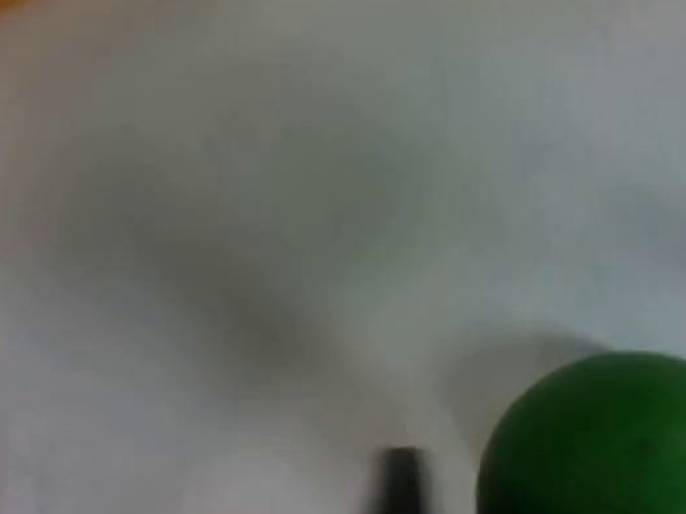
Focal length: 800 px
Say the depth of the spot at (602,155). Answer in cm. Return JSON.
Answer: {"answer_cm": 13.2}
Give the depth of the spot at (38,74) relative to the camera. Answer in cm. Return JSON.
Answer: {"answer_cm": 14.2}
What distance separates the spot at (443,401) from the camera? Answer in cm. Return JSON.
Answer: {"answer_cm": 13.6}
Work out how far the spot at (442,407) is from the camera's viewpoint. Answer in cm. Return JSON.
Answer: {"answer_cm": 13.6}
What's the z-distance of the spot at (302,430) from the camera? Answer in cm. Return JSON.
Answer: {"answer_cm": 13.4}
